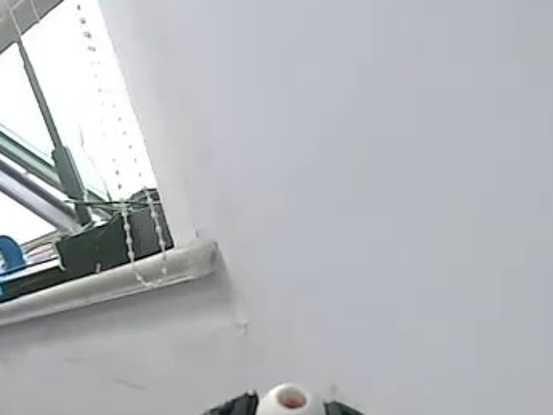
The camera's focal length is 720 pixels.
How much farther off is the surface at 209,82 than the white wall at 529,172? 22.3 cm
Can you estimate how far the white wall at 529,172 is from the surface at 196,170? 38.0 cm
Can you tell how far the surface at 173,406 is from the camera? 93.3 cm
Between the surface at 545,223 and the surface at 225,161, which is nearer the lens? The surface at 545,223
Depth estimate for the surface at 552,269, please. 51.7 cm
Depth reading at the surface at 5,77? 152.3 cm
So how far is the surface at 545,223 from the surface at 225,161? 34.5 cm
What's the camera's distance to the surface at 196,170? 78.3 cm
